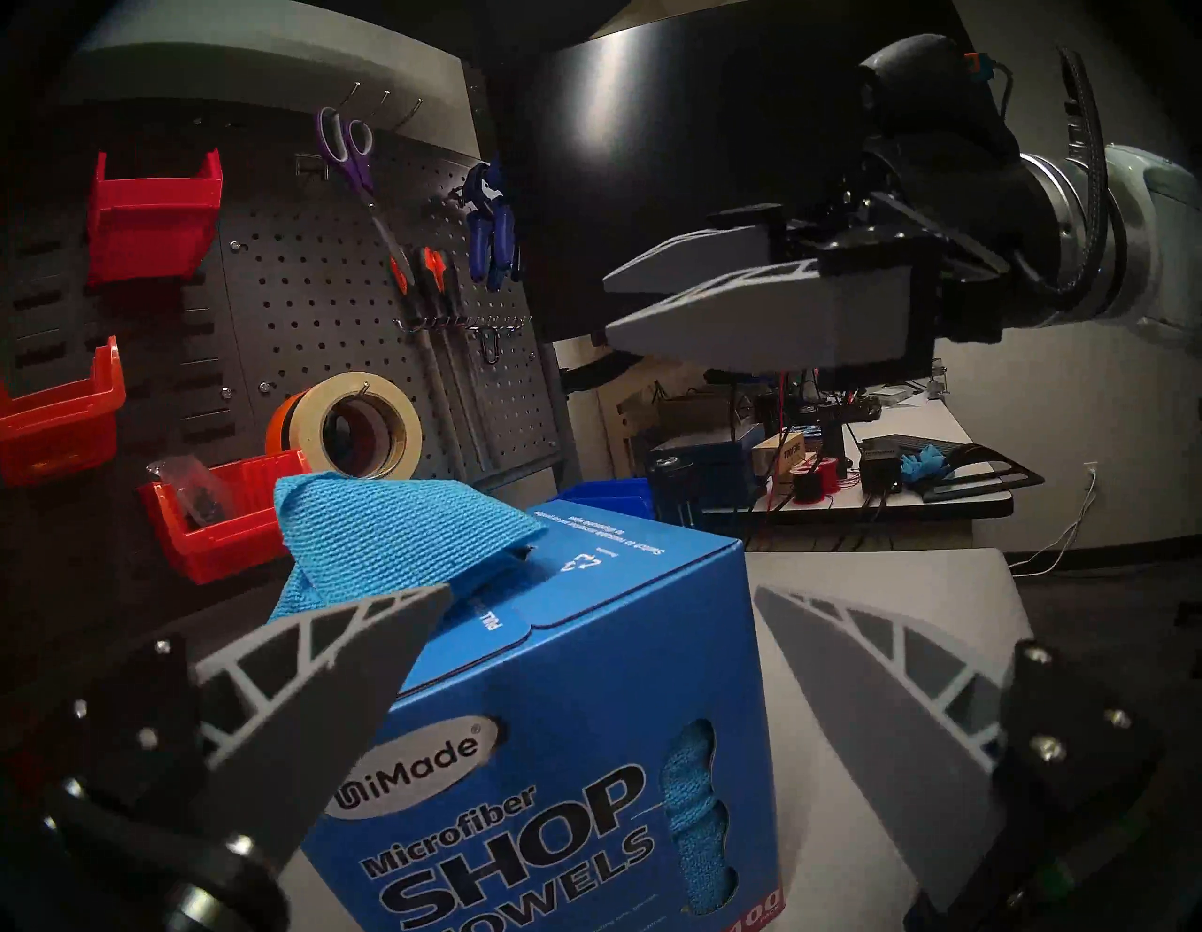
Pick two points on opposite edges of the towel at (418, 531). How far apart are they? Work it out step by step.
True span ≈ 8.5 cm
Opposite edges: (287, 547), (531, 518)
Span in pixels = √((531 - 287)² + (547 - 518)²) = 246 px
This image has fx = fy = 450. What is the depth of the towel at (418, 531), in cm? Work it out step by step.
Distance from the camera = focal length · true span / span in pixels = 450 · 8.5 / 246 = 15.5 cm
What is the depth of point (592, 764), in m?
0.15
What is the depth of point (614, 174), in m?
0.51
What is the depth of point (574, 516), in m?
0.27
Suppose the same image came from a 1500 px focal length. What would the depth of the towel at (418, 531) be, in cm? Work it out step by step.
Distance from the camera = focal length · true span / span in pixels = 1500 · 8.5 / 246 = 51.8 cm
